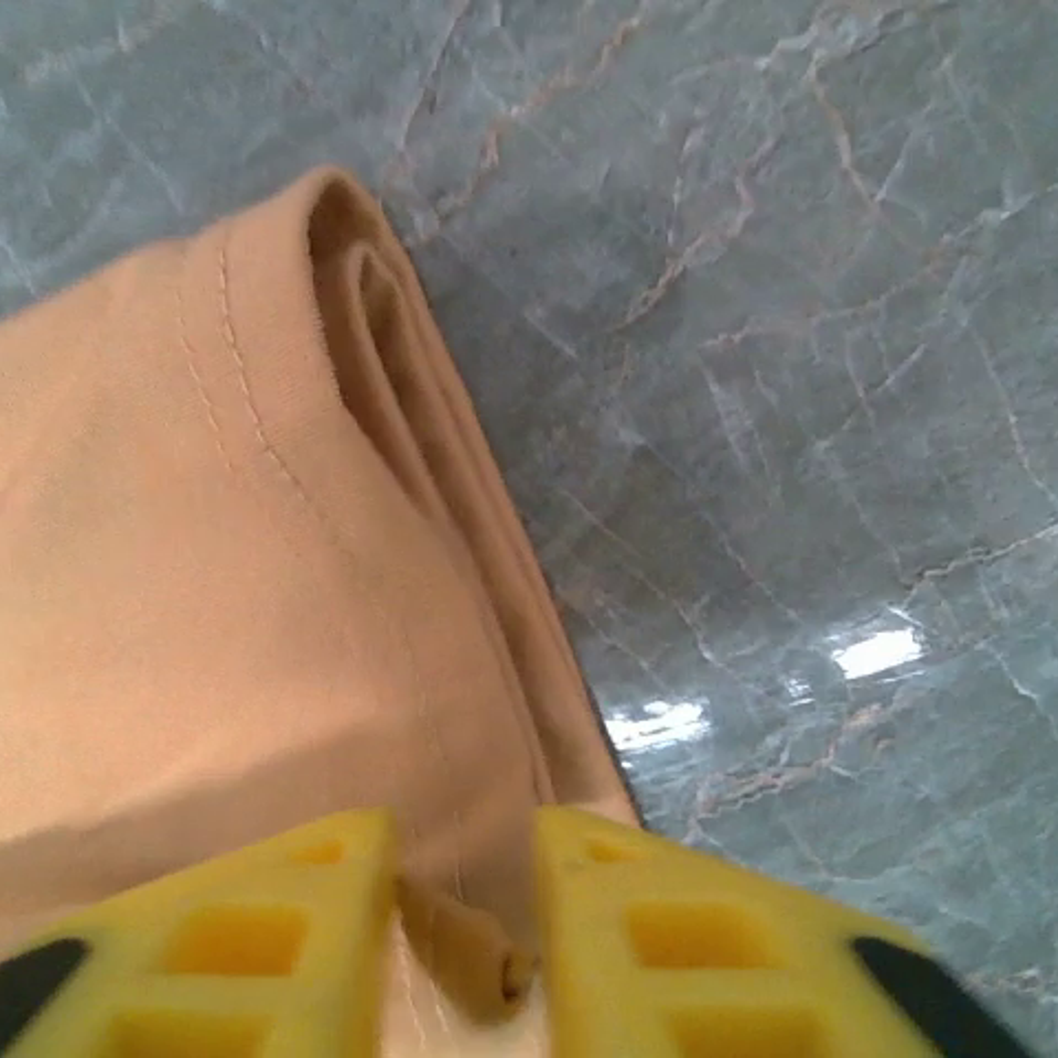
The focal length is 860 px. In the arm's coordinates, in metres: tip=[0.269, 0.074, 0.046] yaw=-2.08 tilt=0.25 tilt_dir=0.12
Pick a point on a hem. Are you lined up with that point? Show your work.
Hem: at (466, 937)
Going straight down, the gripper lands at: (485, 771)
Error right in the picture ≈ -0.001 m
Error up in the picture ≈ -0.017 m
Picture right, in the arm's axes = (cos(yaw), sin(yaw)) = (cos(-2.08), sin(-2.08)) = (-0.487, -0.873)
Picture up, in the arm's axes = (-sin(yaw), cos(yaw)) = (0.873, -0.487)
Move = error right × picture right + error up × picture up = -0.001 × (-0.487, -0.873) + (-0.017) × (0.873, -0.487) = (-0.014, 0.009) m
Goal = tip + move = (0.269, 0.074) + (-0.014, 0.009) = (0.255, 0.083) m
Distance to move = √((-0.014)² + 0.009²) = 0.017 m
Lined up (within 0.02 m)? 0.017 < 0.02, so yes
